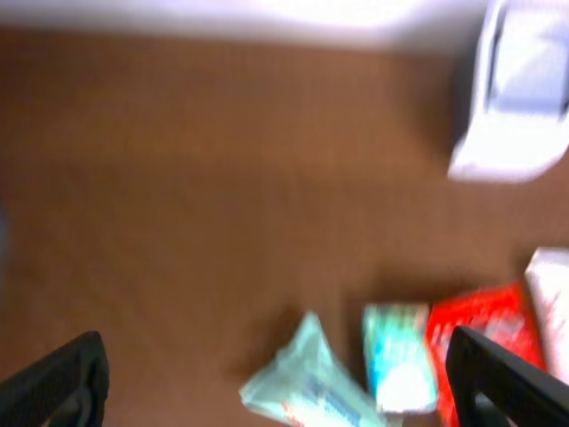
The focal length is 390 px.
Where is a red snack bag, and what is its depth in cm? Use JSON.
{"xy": [490, 310], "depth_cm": 31.6}
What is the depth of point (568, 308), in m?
0.32
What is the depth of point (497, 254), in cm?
35.2
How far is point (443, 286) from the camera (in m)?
0.35
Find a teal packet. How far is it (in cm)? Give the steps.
Pixel: (395, 350)
Endpoints: (365, 362), (429, 355)
Size in pixels = sqrt((429 - 365)^2 + (362 - 355)^2) = 64 px
Actual size ≈ 5.1 cm
Distance = focal length * actual size / size in pixels = 390 * 5.1 / 64 = 31.1 cm
